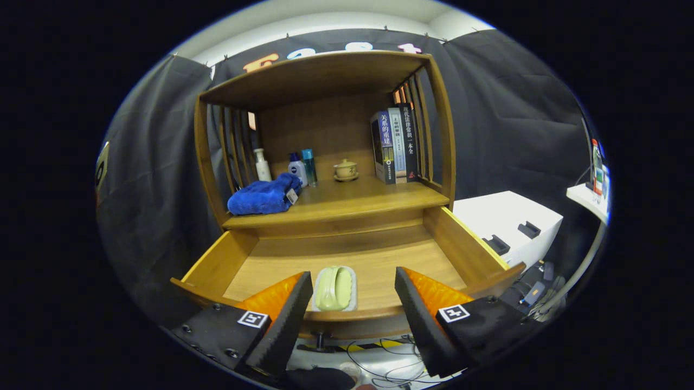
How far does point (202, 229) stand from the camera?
0.902m

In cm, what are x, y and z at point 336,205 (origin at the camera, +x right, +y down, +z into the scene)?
(-3.5, 0.9, 40.9)

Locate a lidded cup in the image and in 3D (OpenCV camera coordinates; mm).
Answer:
[345,170], at (-20, -127, 606)

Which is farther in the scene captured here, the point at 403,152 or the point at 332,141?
the point at 332,141

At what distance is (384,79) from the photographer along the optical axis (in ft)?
1.378

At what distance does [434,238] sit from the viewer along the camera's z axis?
400mm

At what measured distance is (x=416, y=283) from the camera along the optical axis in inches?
4.35

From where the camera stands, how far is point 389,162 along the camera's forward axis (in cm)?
50.2

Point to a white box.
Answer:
(507, 225)

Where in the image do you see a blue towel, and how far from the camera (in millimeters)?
(264, 196), 389 millimeters

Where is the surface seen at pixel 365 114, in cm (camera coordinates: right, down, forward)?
(5.3, -39.1, 61.1)

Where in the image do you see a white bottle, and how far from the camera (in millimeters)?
[262,165], 573 millimeters

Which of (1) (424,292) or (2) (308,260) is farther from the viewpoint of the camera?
(2) (308,260)

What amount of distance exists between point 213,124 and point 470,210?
1621 millimetres

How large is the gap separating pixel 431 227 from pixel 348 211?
0.218 meters

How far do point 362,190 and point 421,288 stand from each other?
41.3 cm

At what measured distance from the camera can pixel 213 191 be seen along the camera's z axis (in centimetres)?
33.7

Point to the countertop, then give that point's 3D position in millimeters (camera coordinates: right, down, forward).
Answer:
[358, 203], at (15, 3, 408)

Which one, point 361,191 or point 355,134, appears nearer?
point 361,191

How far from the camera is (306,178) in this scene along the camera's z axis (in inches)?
24.74

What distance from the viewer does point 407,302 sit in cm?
9.6

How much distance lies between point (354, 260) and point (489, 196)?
736 millimetres
